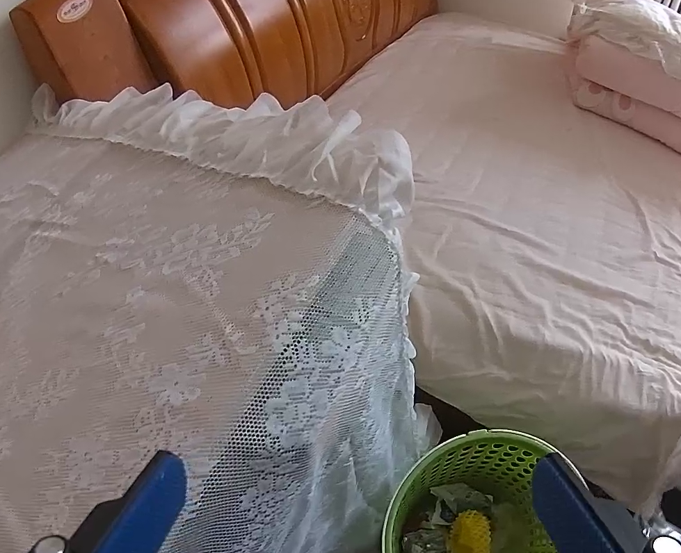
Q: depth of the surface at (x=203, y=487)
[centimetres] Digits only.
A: 19.8
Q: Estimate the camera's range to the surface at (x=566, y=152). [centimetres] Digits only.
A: 87.7
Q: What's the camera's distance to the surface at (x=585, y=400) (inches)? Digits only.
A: 20.8
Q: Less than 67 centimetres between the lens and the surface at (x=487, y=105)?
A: No
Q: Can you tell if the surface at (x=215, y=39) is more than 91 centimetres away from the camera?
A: No
